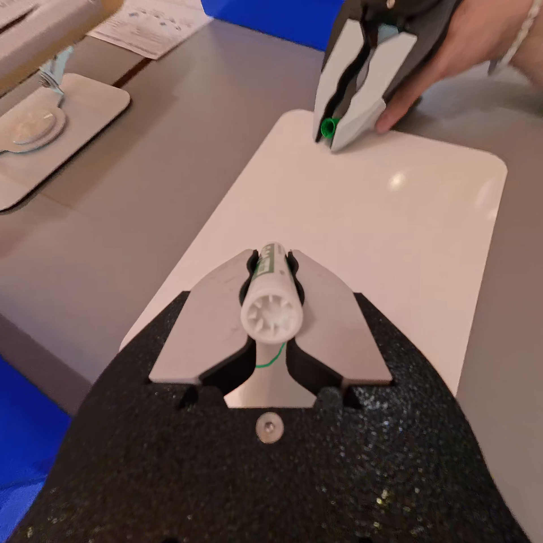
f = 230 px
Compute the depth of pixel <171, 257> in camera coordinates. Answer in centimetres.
Roughly 21.3 centimetres
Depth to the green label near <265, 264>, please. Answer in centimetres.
Roughly 9.2 centimetres
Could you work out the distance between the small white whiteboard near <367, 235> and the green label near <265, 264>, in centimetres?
Roughly 14.1 centimetres
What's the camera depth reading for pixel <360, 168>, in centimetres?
Roughly 22.8 centimetres
